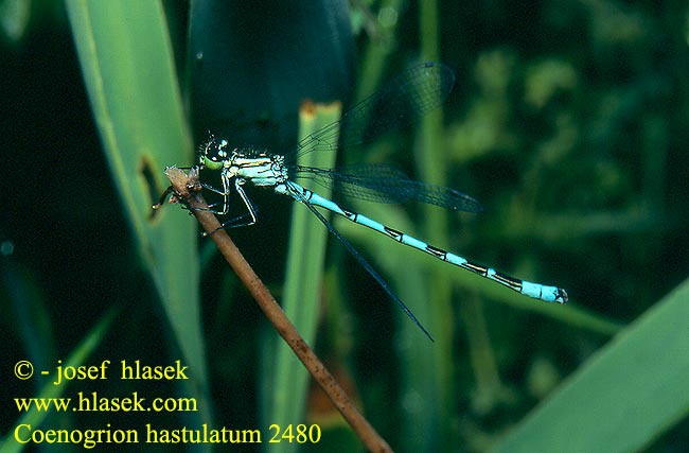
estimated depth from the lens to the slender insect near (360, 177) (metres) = 0.08
